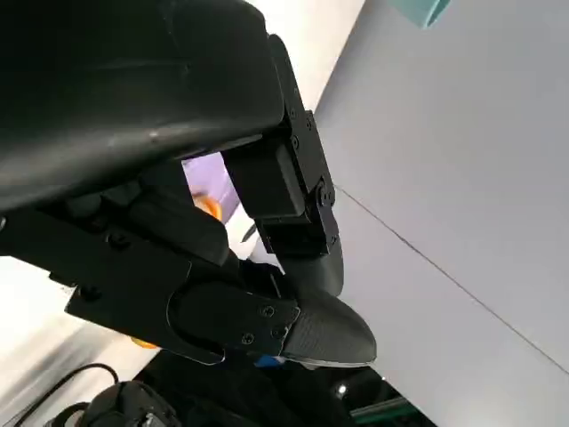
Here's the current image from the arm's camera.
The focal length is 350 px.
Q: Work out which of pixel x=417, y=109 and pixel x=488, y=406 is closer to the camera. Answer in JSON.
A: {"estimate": "pixel x=417, y=109"}
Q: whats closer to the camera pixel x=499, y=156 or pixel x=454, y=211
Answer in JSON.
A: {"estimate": "pixel x=499, y=156"}
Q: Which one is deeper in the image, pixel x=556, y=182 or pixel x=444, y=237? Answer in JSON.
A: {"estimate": "pixel x=444, y=237"}
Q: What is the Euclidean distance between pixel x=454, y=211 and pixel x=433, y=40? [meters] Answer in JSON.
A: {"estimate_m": 0.228}
